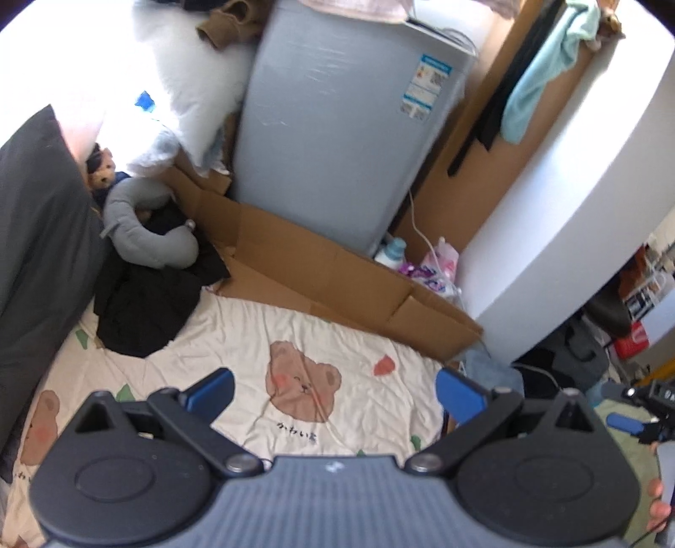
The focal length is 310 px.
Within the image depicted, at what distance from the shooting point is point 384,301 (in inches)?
33.55

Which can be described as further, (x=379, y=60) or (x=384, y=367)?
(x=384, y=367)

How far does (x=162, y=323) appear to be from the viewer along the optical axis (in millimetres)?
657

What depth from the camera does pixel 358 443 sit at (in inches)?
27.19

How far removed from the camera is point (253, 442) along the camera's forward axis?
62.0cm

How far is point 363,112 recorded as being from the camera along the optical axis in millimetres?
584

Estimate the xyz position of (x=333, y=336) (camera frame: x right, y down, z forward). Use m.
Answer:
(0.004, 0.106, 0.865)

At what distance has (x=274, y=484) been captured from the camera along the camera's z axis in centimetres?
5.0

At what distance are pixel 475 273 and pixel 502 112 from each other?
495 mm

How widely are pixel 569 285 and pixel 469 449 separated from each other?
80.9cm

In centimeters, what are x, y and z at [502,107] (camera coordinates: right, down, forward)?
(45.5, -50.9, 62.8)

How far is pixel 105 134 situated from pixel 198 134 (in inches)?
10.26

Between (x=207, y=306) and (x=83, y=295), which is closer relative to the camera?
(x=83, y=295)

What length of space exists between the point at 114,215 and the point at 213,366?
435mm

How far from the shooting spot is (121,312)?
2.035 feet

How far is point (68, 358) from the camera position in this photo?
542 millimetres

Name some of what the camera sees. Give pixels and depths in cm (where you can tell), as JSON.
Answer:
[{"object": "white wall column", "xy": [570, 190], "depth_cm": 52.8}, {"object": "grey neck pillow", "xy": [148, 228]}, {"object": "grey washing machine", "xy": [338, 140], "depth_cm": 64.3}]

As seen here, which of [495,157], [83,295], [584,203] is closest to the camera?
[584,203]
